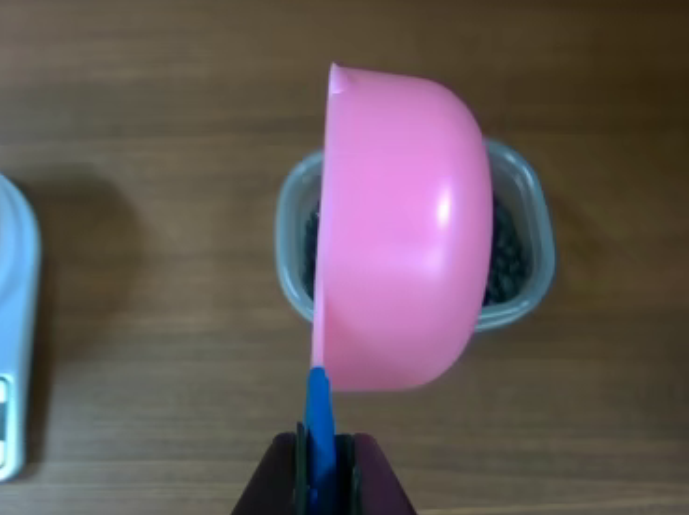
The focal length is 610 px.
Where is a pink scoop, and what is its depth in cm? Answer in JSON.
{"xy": [404, 189], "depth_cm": 10.6}
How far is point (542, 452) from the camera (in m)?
0.384
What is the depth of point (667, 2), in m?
0.505
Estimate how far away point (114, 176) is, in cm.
45.3
